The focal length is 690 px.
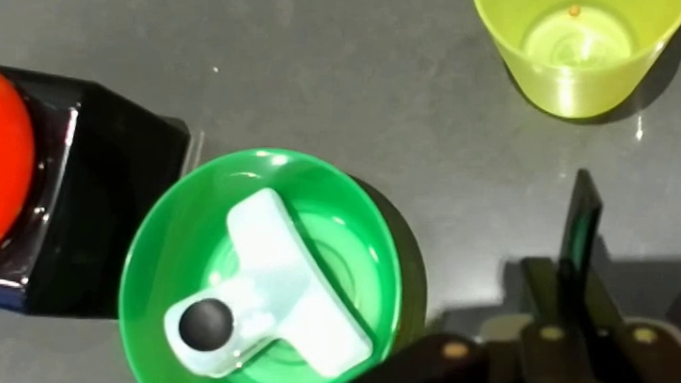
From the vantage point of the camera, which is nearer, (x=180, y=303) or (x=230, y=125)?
(x=180, y=303)

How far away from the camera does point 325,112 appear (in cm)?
34.5

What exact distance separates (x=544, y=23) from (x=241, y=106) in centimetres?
15.4

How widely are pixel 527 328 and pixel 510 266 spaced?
0.588 feet

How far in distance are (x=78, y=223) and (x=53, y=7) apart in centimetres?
16.5

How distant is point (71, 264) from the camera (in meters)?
0.303

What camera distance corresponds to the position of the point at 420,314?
12.15 inches

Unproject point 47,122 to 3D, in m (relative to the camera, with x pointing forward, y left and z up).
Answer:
(0.292, 0.113, 0.026)

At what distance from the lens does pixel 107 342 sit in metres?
0.358

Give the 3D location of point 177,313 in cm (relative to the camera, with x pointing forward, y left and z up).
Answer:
(29.2, 6.6, -5.0)

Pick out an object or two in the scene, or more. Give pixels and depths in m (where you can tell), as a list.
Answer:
- thin black utensil (582, 221)
- small green bowl (147, 294): 0.314 m
- yellow-green cup (588, 76): 0.230 m

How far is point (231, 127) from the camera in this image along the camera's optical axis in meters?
0.360

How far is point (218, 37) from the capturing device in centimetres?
37.3

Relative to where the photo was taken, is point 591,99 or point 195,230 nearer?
point 591,99

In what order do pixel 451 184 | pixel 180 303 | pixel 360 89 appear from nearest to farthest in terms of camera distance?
pixel 180 303, pixel 451 184, pixel 360 89

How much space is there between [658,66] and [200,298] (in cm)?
22.2

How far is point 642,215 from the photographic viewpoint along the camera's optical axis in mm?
285

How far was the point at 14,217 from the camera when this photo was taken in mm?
279
